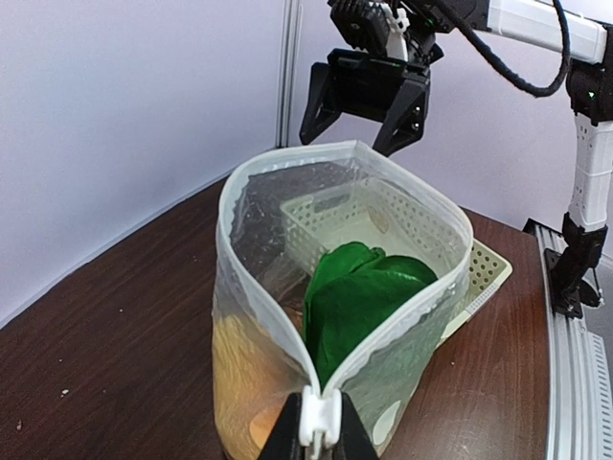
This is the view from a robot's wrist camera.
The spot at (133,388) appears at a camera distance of 11.6 in.
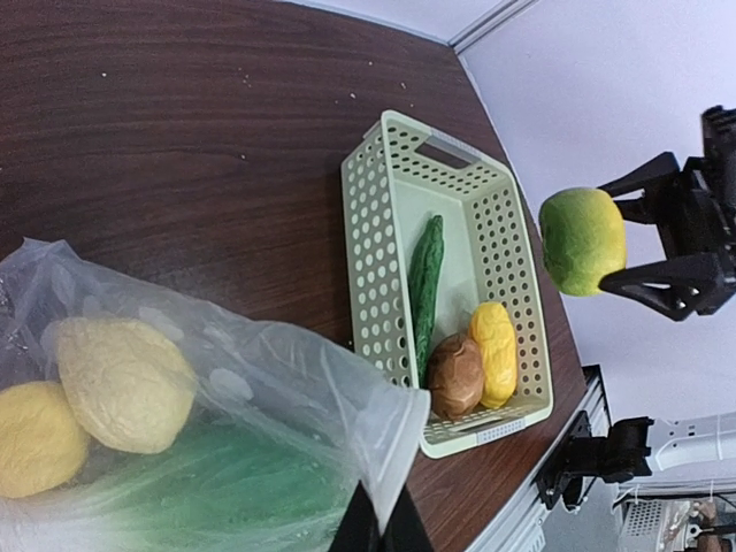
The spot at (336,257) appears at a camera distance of 13.9 in.
